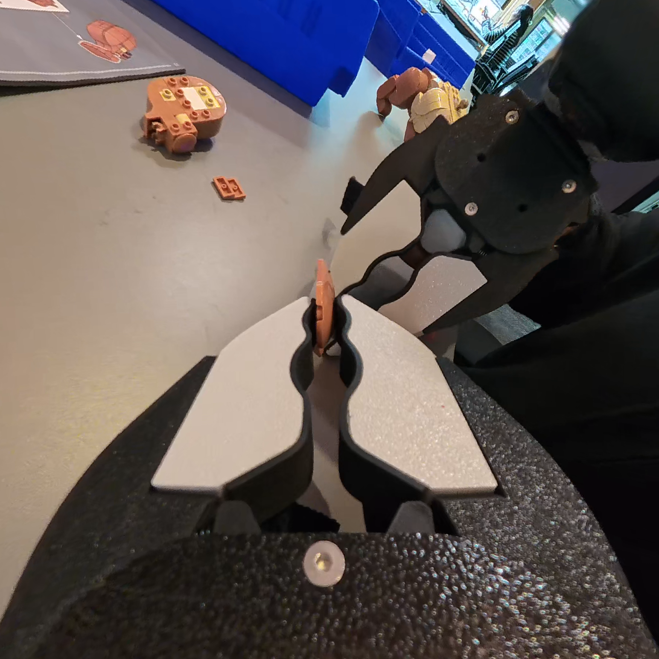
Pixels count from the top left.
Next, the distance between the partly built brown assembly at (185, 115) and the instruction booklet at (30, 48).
8.4cm.
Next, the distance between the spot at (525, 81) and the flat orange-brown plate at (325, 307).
149.8cm.
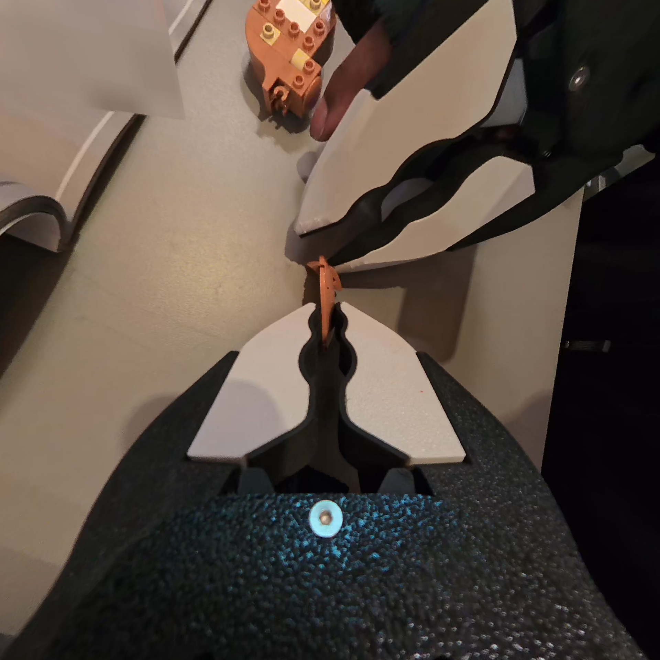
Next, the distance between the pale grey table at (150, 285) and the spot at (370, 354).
9.7cm.
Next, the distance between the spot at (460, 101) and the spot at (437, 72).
1.2cm.
